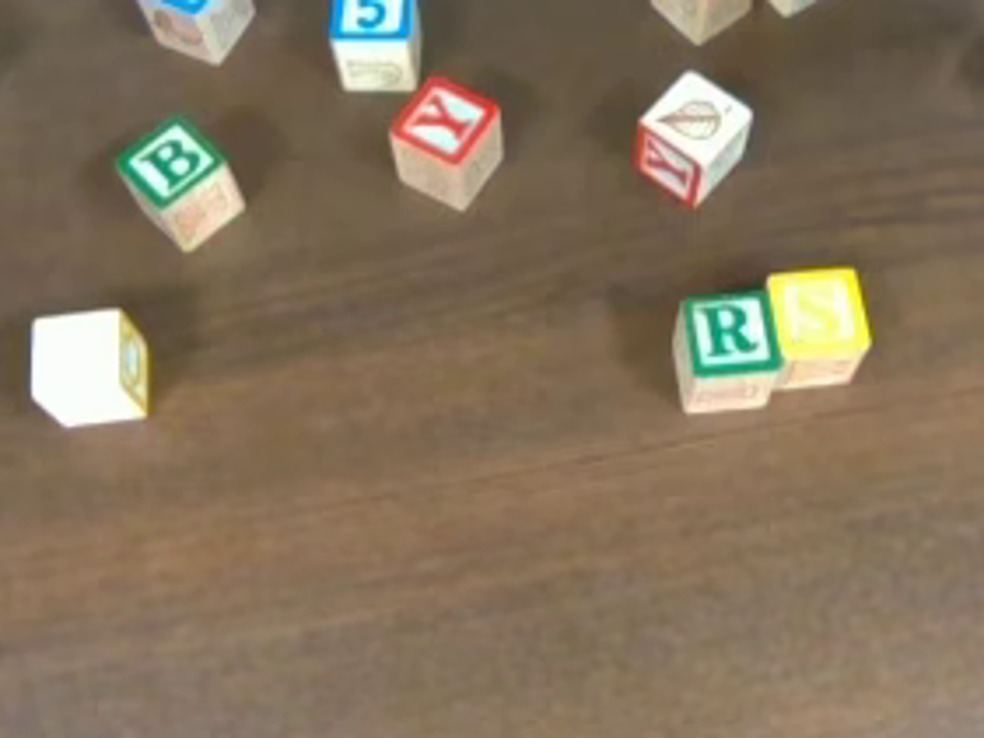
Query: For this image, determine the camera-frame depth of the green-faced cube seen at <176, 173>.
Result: About 15.9 in
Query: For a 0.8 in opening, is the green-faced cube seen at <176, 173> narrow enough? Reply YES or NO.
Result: NO
